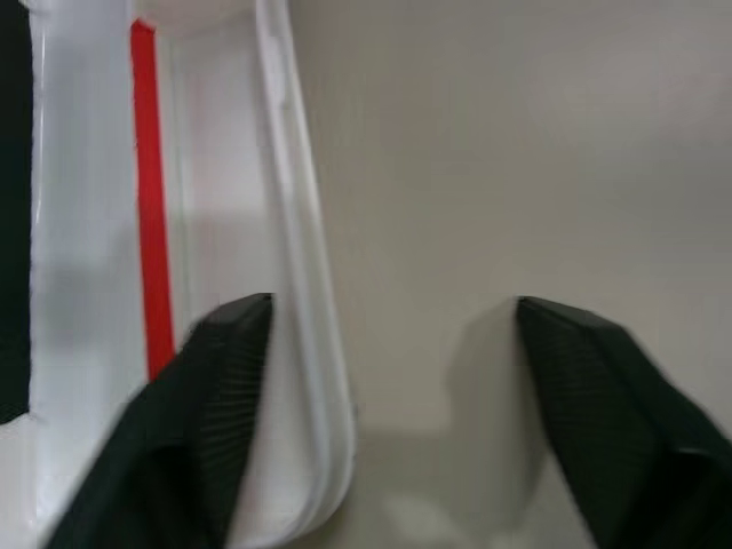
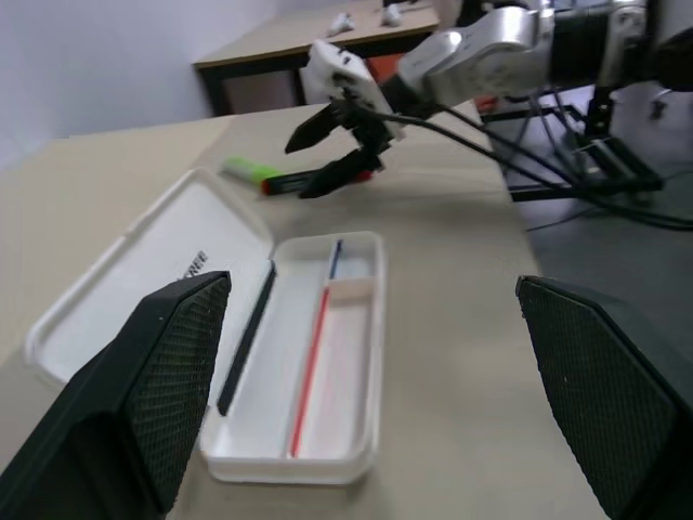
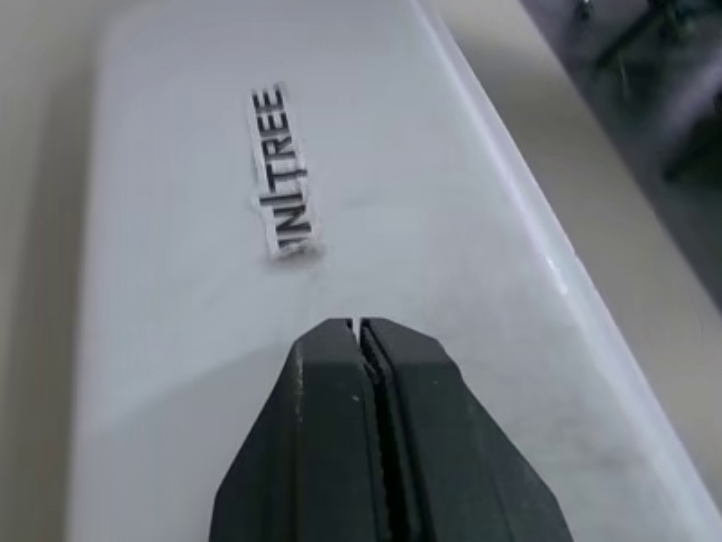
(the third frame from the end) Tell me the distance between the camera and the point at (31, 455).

11.2 centimeters

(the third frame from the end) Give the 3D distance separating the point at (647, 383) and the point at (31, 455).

13.7 centimeters

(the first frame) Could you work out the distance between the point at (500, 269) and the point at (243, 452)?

6.7 centimeters

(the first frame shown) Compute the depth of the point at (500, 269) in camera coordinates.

10.4 centimeters

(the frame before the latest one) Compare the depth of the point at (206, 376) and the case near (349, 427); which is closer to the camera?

The point at (206, 376)

